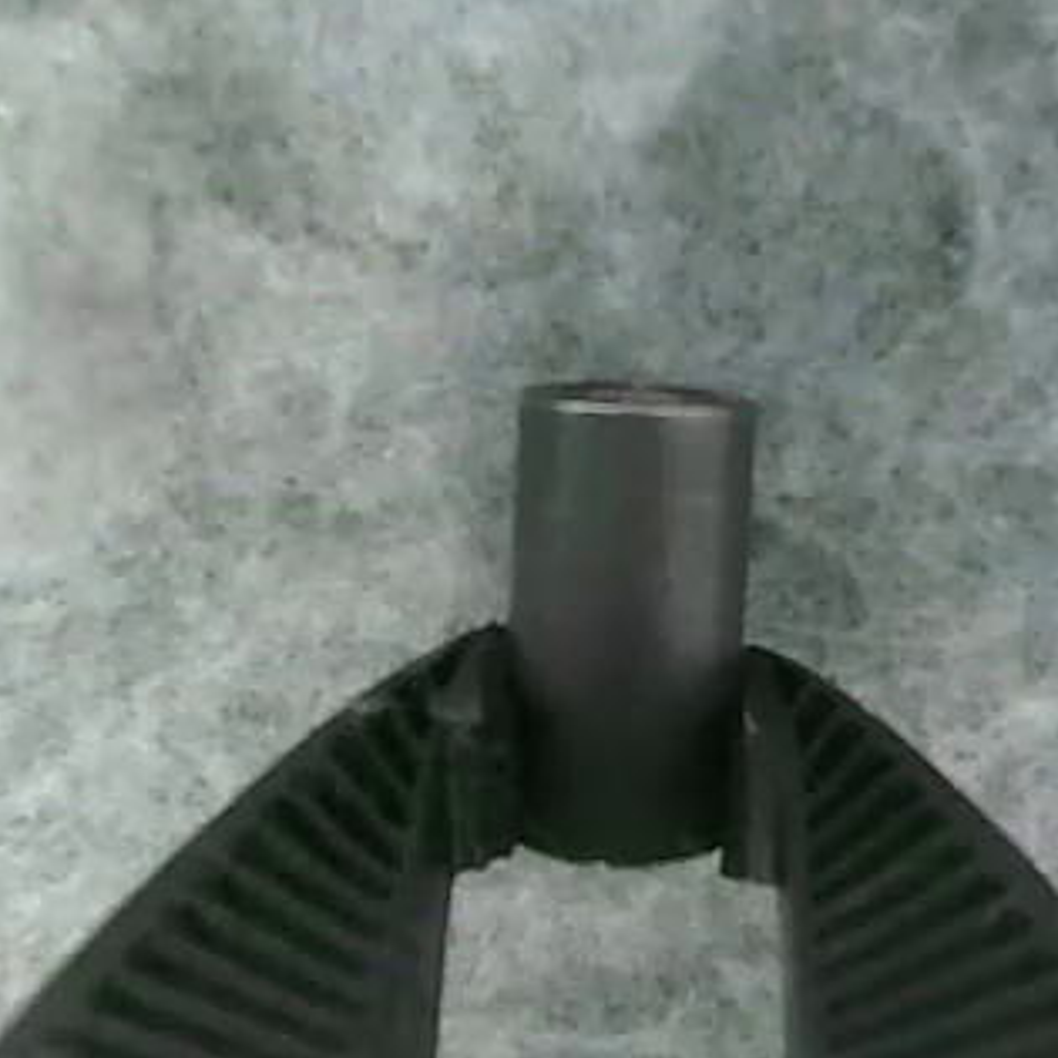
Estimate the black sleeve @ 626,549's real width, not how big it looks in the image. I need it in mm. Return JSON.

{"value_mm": 18}

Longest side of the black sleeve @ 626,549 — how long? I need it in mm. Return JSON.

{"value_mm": 37}

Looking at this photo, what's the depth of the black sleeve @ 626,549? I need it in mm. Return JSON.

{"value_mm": 115}

